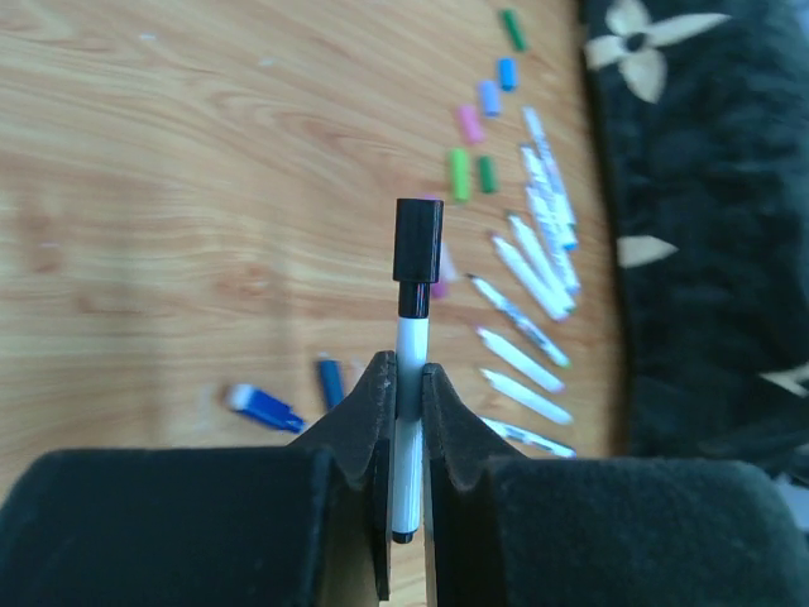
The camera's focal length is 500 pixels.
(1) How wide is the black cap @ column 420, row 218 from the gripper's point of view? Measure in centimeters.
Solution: Just about 1.2 cm.
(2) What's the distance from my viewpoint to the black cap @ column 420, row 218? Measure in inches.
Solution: I'd estimate 5.2 in.
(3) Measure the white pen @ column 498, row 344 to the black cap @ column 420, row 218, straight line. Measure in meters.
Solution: Looks like 0.254 m.
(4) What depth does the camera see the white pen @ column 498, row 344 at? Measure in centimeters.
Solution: That's 37.3 cm.
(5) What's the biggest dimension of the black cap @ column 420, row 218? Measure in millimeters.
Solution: Maybe 32 mm.
